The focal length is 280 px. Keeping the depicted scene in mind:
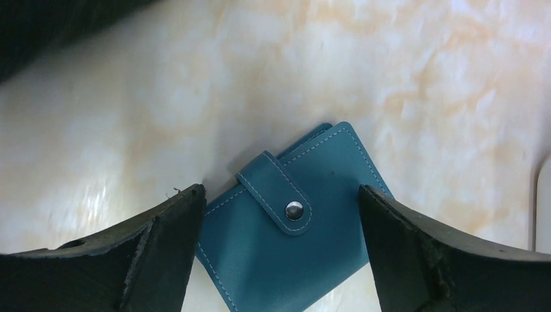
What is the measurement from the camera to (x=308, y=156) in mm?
144

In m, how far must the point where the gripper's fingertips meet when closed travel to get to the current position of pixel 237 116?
0.047

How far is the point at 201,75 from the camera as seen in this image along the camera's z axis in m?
0.148

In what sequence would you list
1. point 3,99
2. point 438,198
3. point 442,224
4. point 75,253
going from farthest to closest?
1. point 438,198
2. point 3,99
3. point 442,224
4. point 75,253

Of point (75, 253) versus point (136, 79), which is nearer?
point (75, 253)

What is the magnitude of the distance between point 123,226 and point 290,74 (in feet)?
0.359

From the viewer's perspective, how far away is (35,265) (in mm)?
47

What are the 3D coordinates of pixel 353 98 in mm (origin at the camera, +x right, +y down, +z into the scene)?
(42, -33, 161)

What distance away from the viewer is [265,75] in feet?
0.501

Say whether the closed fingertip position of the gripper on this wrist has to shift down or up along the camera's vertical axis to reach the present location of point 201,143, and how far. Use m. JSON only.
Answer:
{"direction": "up", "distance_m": 0.026}

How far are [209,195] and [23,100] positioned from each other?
0.101m

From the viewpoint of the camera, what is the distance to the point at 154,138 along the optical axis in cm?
14.5

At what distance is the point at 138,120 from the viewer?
143 mm

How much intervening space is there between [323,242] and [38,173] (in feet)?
0.479

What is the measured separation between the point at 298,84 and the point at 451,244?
10.9cm

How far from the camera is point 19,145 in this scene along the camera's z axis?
0.135 meters

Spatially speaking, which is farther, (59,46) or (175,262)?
(59,46)

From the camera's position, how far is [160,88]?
14.5 cm

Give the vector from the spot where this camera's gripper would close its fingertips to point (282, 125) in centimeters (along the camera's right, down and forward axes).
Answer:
(0.2, -3.6, 0.6)

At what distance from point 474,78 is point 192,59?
169 millimetres

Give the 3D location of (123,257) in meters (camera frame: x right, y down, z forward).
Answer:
(-0.042, 0.027, 0.074)

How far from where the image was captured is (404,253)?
93 millimetres

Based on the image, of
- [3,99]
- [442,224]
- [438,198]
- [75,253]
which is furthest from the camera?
[438,198]

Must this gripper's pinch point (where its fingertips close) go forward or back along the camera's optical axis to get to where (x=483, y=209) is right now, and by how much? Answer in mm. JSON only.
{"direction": "forward", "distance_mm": 27}

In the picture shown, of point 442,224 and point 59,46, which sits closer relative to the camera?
point 442,224

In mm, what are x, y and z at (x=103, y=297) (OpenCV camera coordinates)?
(-42, 34, 66)

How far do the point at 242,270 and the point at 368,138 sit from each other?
0.328ft
